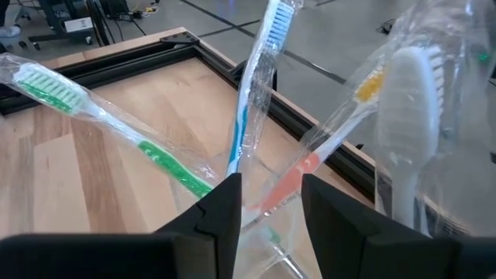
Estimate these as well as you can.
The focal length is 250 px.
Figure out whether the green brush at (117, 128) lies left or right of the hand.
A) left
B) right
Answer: A
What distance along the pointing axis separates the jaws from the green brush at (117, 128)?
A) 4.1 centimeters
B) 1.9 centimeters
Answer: A
